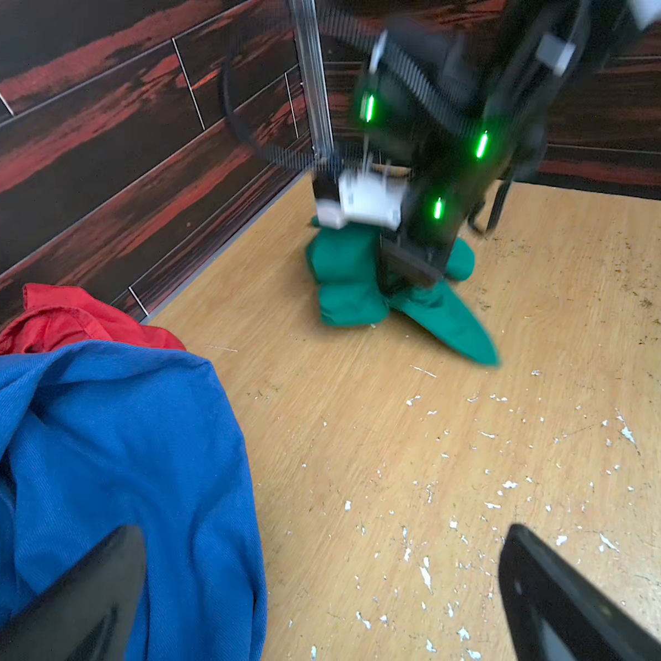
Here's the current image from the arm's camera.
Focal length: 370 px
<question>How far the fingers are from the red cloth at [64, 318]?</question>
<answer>roughly 34.4 centimetres</answer>
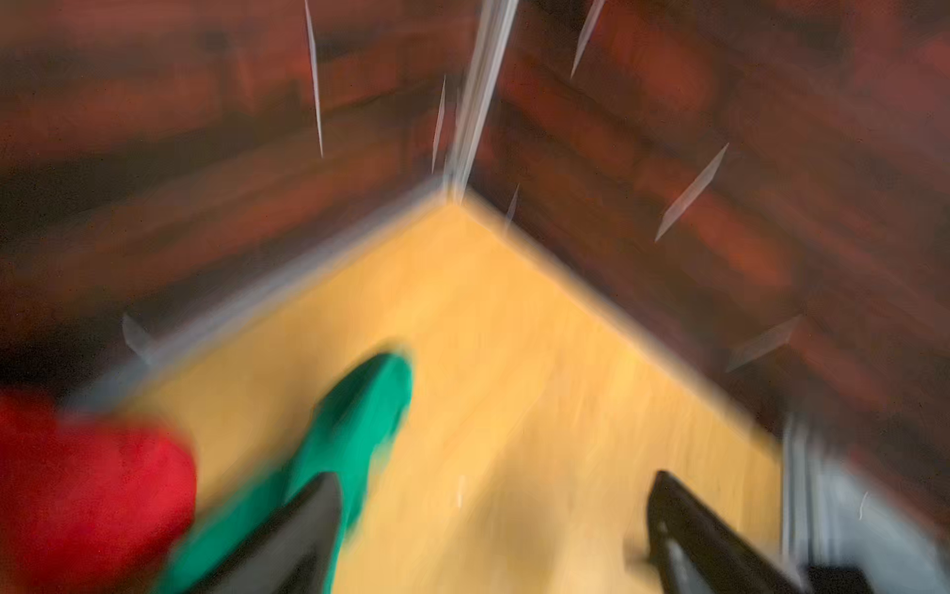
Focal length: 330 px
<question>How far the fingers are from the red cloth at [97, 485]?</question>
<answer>roughly 29.9 centimetres</answer>
